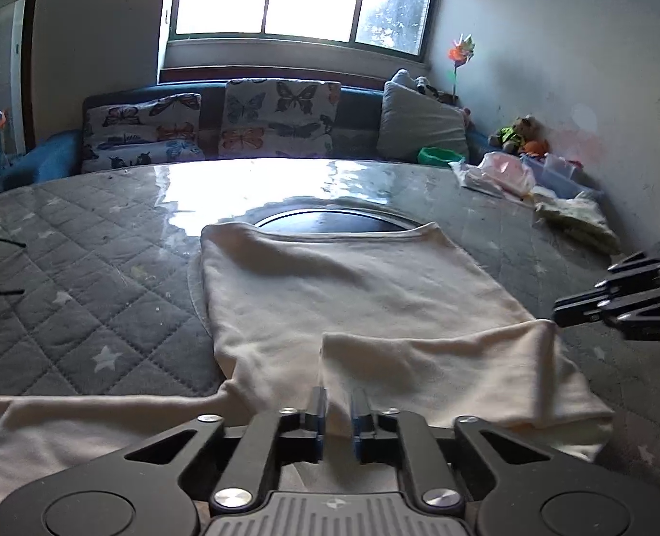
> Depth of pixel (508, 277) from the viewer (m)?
0.37 m
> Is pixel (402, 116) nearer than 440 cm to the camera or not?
yes
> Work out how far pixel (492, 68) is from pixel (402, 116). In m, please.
0.81 m
